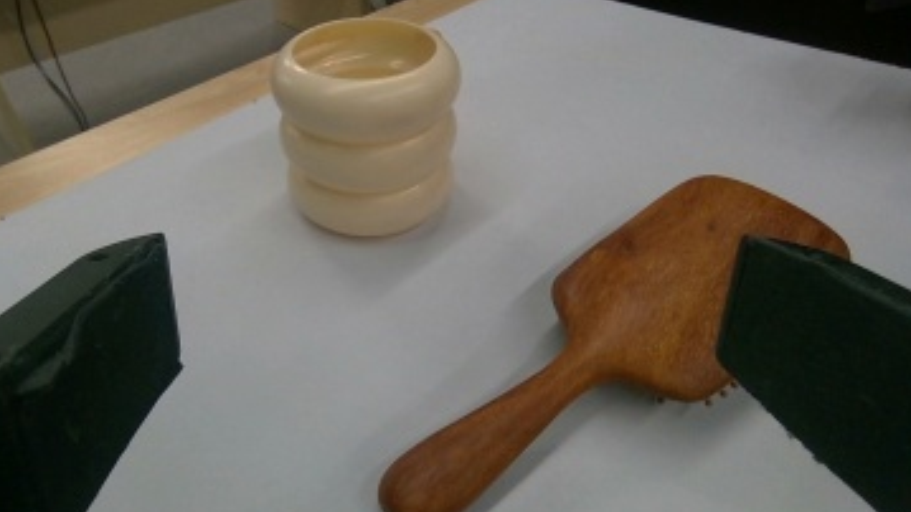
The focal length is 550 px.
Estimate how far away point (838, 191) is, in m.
0.35
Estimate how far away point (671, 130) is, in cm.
41.5
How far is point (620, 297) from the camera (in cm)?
24.8
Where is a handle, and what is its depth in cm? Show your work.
Location: (437, 477)
Edge pixels: (468, 416), (506, 466)
Size in pixels = sqrt((506 - 468)**2 + (466 - 416)**2) = 63 px
Actual size ~ 2.4 cm
Distance from the camera = focal length * actual size / size in pixels = 550 * 2.4 / 63 = 21.0 cm
